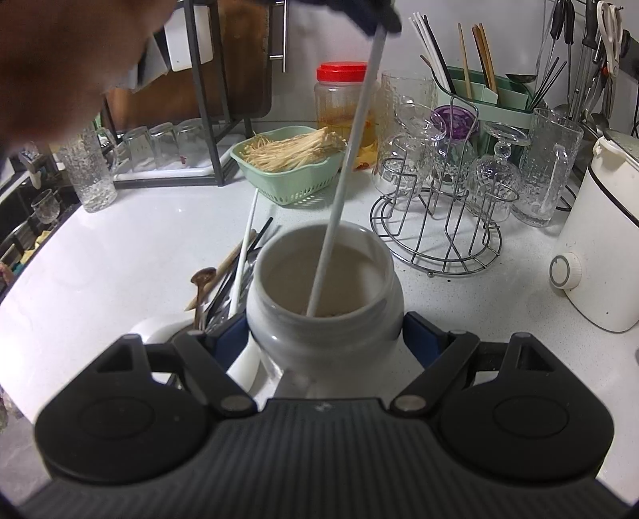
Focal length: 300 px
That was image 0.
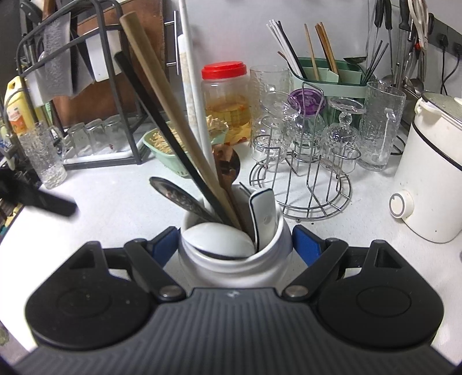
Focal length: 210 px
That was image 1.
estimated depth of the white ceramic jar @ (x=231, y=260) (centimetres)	10.3
